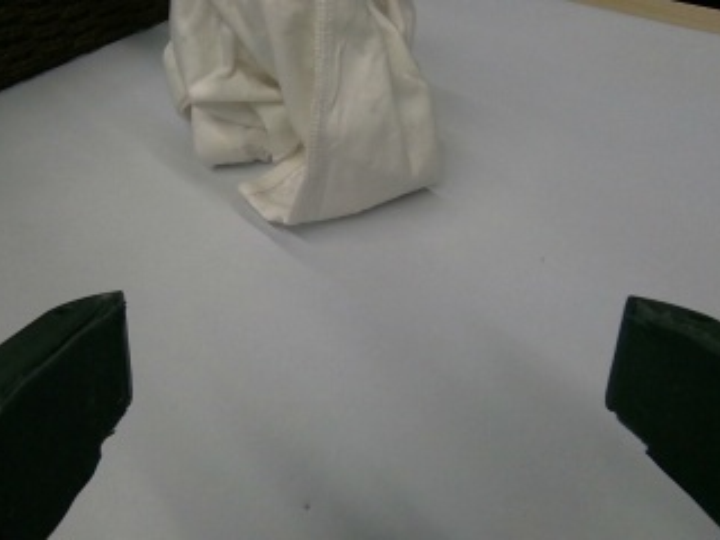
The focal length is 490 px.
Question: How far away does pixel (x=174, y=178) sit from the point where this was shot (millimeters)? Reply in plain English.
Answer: Pixel (x=174, y=178) lies at roughly 256 mm from the camera.

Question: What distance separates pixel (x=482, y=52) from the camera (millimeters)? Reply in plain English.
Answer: Pixel (x=482, y=52) appears at a camera distance of 339 mm.

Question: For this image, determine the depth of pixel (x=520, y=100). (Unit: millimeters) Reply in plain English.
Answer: Pixel (x=520, y=100) has a depth from the camera of 300 mm.

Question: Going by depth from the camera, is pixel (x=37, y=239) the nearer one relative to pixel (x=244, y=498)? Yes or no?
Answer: no

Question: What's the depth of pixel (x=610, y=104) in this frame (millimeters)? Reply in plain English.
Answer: The image puts pixel (x=610, y=104) at a depth of 294 mm.

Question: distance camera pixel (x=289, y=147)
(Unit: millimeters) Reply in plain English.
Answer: Judging by eye, pixel (x=289, y=147) is 261 mm from the camera.

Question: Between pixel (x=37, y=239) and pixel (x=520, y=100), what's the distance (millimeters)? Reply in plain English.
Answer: Taking depth into account, pixel (x=37, y=239) and pixel (x=520, y=100) are 279 mm apart.

